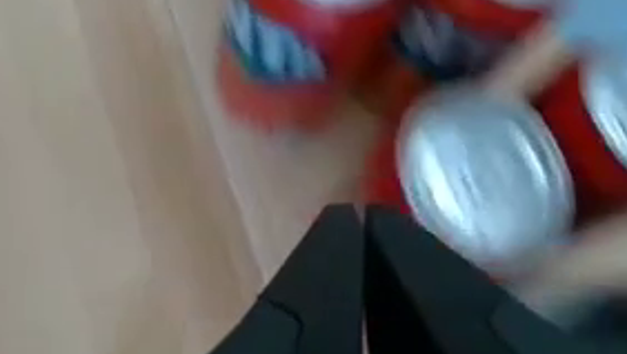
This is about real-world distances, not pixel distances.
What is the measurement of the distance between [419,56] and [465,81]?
2.4 centimetres

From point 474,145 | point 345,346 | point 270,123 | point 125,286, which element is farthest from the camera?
point 125,286

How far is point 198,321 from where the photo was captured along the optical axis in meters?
0.46

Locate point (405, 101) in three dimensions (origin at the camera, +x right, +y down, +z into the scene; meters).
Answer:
(0.041, -0.034, 0.322)

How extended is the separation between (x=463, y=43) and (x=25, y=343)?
31.9 centimetres

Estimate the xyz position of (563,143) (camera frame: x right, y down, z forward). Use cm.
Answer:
(8.4, -1.2, 24.5)

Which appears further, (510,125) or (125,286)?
(125,286)

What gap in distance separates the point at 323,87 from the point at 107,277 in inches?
9.26

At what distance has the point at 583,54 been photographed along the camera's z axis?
0.819 ft

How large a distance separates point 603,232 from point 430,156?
77 mm

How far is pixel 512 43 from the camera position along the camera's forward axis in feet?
0.86

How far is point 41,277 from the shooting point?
1.460 feet

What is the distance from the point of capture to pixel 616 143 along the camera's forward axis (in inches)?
9.21

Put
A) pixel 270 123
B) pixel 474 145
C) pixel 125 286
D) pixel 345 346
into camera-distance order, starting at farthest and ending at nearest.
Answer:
1. pixel 125 286
2. pixel 270 123
3. pixel 474 145
4. pixel 345 346

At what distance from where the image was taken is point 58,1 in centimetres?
49.5

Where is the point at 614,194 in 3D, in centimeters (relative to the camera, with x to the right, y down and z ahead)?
(9.9, 0.5, 24.3)

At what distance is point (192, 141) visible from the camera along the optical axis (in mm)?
486

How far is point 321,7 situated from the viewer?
0.23 metres

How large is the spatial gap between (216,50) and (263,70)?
0.255ft

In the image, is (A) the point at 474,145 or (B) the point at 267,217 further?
(B) the point at 267,217

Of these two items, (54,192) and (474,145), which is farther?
(54,192)

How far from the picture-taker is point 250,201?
1.092ft

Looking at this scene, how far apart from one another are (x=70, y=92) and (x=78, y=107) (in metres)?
0.01
